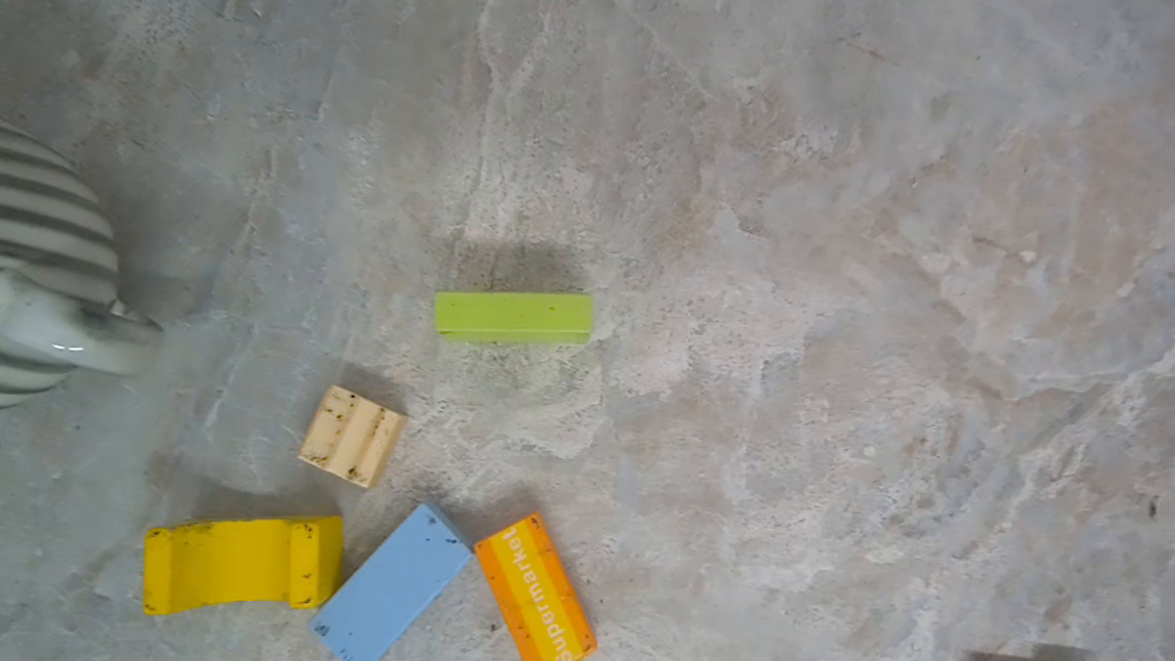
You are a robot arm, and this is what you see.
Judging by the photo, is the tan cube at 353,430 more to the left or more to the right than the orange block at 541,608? left
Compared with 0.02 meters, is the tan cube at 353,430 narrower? no
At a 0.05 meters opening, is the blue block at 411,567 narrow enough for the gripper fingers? yes
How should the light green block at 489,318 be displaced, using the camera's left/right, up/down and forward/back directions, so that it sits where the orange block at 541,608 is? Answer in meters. right: 0.019 meters; down: 0.108 meters; forward: 0.009 meters
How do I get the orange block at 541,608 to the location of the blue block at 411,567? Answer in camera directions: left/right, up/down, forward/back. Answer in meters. left: 0.050 meters; up: 0.017 meters; back: 0.005 meters
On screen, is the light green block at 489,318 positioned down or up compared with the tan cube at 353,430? up
